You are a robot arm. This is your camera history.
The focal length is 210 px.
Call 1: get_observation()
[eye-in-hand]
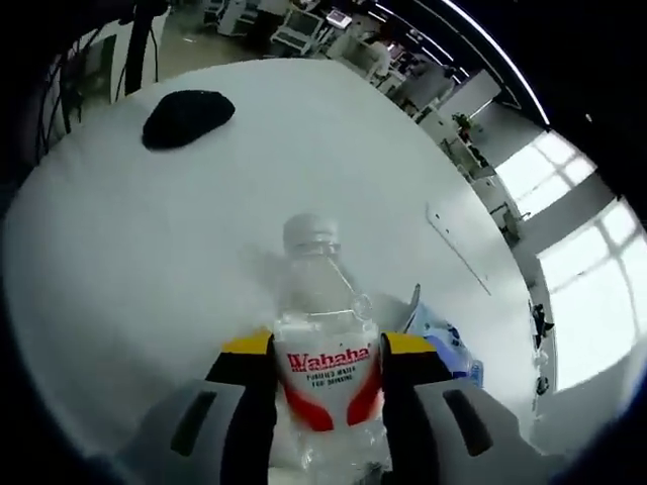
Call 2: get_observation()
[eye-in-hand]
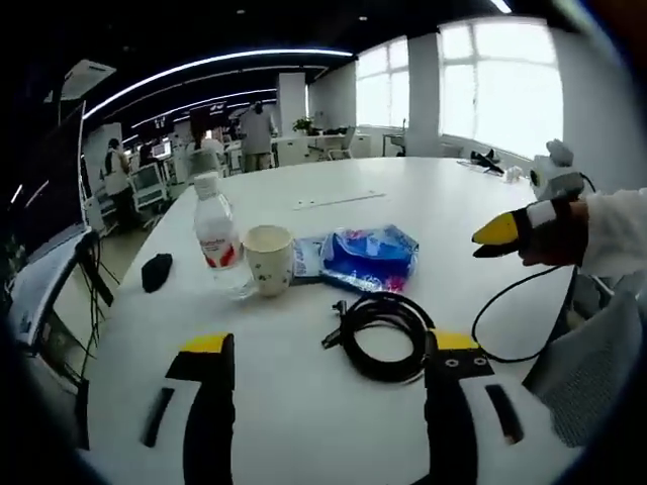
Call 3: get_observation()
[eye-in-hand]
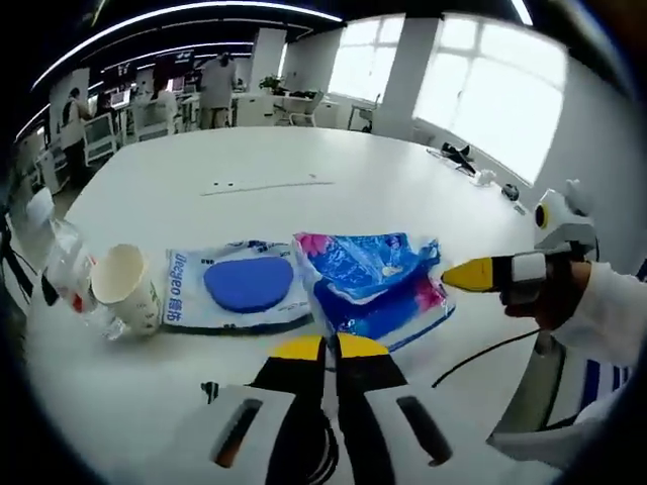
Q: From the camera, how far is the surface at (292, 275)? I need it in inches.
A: approx. 10.1in
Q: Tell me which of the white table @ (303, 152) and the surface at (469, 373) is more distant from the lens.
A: the white table @ (303, 152)
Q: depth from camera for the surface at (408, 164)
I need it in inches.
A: approx. 31.8in
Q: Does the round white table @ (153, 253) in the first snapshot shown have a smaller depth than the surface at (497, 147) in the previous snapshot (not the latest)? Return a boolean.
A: true
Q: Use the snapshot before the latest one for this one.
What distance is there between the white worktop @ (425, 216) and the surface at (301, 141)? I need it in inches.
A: approx. 119.5in
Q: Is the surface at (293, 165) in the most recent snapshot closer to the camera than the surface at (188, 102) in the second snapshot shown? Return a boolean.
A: true
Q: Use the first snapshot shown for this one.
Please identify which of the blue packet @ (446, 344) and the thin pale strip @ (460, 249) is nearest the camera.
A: the blue packet
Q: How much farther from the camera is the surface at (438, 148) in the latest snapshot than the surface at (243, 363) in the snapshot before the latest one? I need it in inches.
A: 77.9in
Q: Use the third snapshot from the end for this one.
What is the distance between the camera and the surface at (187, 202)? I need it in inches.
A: approx. 5.3in
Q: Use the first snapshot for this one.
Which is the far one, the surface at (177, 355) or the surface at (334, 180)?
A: the surface at (334, 180)
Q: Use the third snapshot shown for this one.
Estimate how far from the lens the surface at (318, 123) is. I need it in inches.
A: approx. 118.6in
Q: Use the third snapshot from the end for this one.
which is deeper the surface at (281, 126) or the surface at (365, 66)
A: the surface at (365, 66)
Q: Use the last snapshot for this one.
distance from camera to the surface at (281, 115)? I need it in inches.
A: approx. 109.8in
